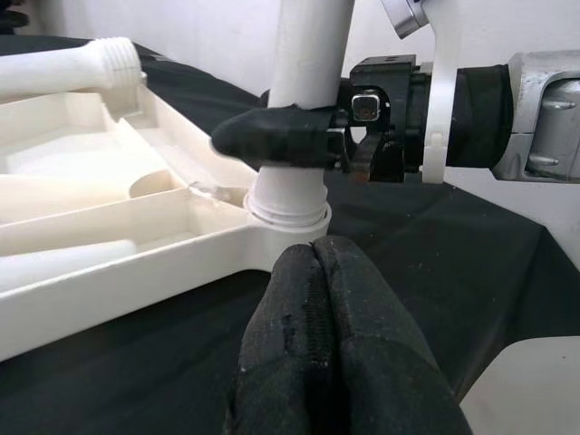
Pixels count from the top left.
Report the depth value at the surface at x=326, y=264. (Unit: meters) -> 0.079 meters
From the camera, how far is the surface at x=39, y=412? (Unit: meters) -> 0.151 meters
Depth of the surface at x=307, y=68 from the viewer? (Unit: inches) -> 6.5 inches
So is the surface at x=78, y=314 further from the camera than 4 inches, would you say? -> Yep
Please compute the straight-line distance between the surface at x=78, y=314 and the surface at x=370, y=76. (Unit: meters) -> 0.169 meters
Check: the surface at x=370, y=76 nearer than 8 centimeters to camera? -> Nope
